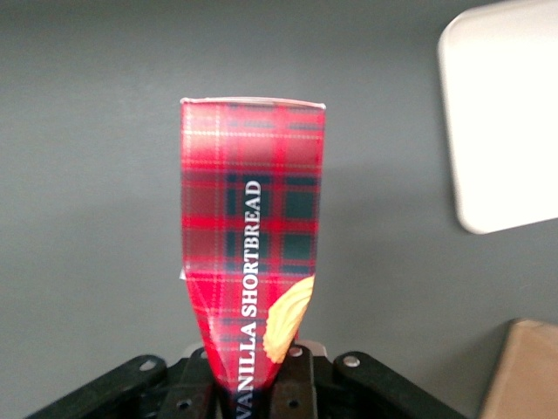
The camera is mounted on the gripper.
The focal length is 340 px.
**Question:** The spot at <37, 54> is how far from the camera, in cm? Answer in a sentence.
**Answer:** From where the picture was taken, the spot at <37, 54> is about 38.0 cm away.

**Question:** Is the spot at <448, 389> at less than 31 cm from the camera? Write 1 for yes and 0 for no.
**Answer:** 0

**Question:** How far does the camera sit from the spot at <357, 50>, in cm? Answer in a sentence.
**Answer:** The z-distance from the camera to the spot at <357, 50> is 39.5 cm.

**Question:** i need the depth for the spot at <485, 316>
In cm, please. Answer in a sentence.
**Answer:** Along the camera's viewing axis, the spot at <485, 316> is 46.9 cm out.

